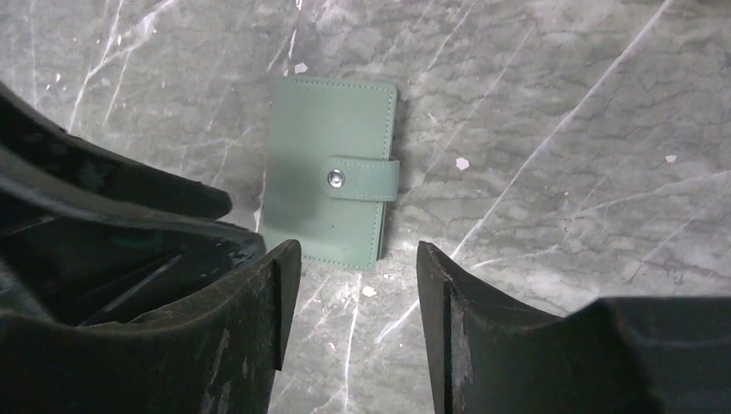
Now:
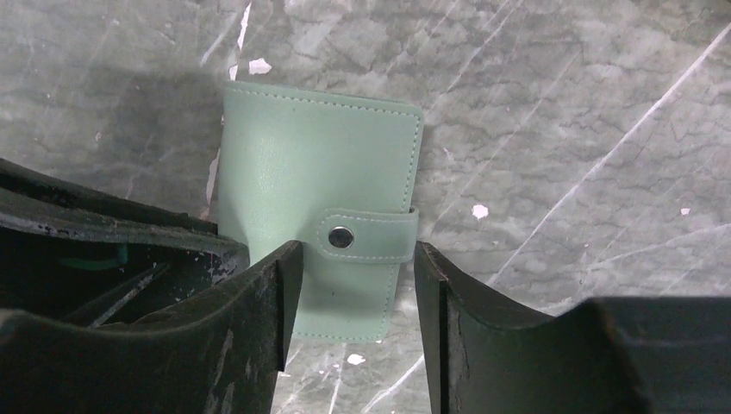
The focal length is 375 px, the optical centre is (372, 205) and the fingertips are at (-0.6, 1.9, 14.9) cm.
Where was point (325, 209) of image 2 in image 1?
[325, 157]
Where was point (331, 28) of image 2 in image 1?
[344, 37]
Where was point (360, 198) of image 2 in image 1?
[350, 149]
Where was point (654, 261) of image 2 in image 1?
[645, 210]
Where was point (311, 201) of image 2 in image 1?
[316, 153]
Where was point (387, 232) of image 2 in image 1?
[372, 174]
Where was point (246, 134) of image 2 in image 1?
[280, 110]
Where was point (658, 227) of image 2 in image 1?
[642, 175]
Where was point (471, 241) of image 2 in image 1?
[456, 190]
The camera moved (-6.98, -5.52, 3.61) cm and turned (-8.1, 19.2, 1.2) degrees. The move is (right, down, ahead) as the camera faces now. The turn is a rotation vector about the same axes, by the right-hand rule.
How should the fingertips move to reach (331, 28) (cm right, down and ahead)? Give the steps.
Same point in image 1: (344, 37)
Lens distortion: small
Corrected for the turn = (344, 37) rotated by (8.1, -19.2, -1.2) degrees = (196, -50)
Parallax in x = 196 - 331 = -135 px
Pixels from centre = 196 - 372 = -176 px
Depth = (focal length * move right - pixels from centre * move ahead) / parallax = (375 * (-6.98) - (-176) * 3.61) / (-135) = (-2617.5 - (-635.36)) / (-135) = -1982.14 / (-135) = 14.7 cm
Right of the camera = (x - centre x) * depth / focal length = (331 - 372) * 14.7 / 375 = -1.6 cm
Down from the camera = (y - centre y) * depth / focal length = (28 - 205) * 14.7 / 375 = -6.9 cm
From the fingertips = (right, down, depth) - fingertips = (-1.6, -6.9, 14.7) - (-0.6, 1.9, 14.9) = (-1.0, -8.8, -0.2) cm
If I closed now, would that point be between the fingertips? no
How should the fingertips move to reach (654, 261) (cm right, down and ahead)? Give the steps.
Same point in image 1: (645, 210)
Lens distortion: small
Corrected for the turn = (645, 210) rotated by (8.1, -19.2, -1.2) degrees = (486, 156)
Parallax in x = 486 - 654 = -168 px
Pixels from centre = 486 - 372 = 114 px
Depth = (focal length * move right - pixels from centre * move ahead) / parallax = (375 * (-6.98) - 114 * 3.61) / (-168) = (-2617.5 - 411.54) / (-168) = -3029.04 / (-168) = 18.0 cm
Right of the camera ~ 13.7 cm
Down from the camera ~ 2.7 cm
From the fingertips = (right, down, depth) - fingertips = (13.7, 2.7, 18.0) - (-0.6, 1.9, 14.9) = (14.3, 0.8, 3.1) cm
If I closed now, would that point be between the fingertips? no
